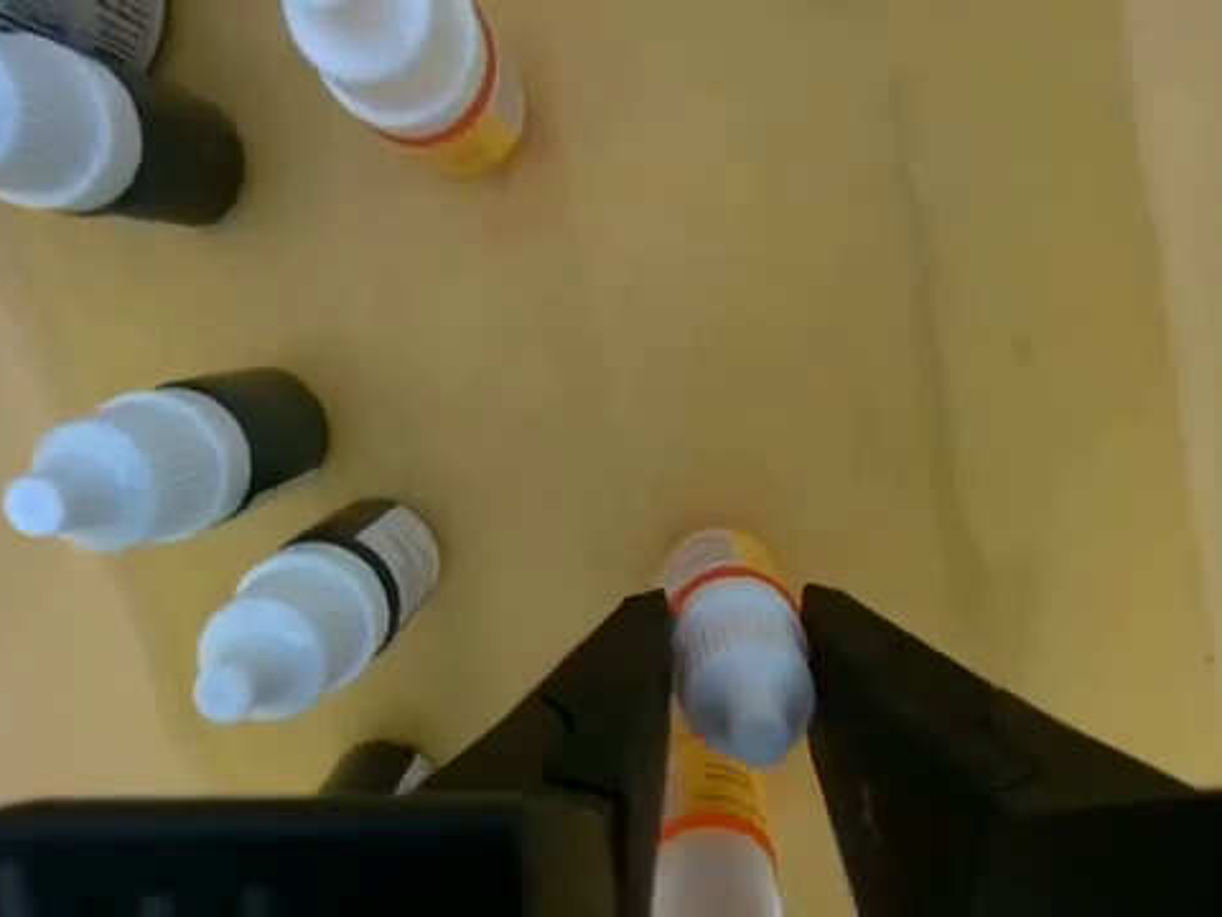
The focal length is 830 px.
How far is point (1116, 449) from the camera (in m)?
0.120
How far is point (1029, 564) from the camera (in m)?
0.124
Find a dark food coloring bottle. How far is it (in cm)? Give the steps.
Location: (182, 449)
Edges: (148, 391), (183, 537)
Span in the image = √((183 − 148)² + (537 − 391)²) = 150 px
True span ≈ 1.7 cm
Distance = focal length × true span / span in the image = 830 × 1.7 / 150 = 9.4 cm
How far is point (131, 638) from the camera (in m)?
0.132
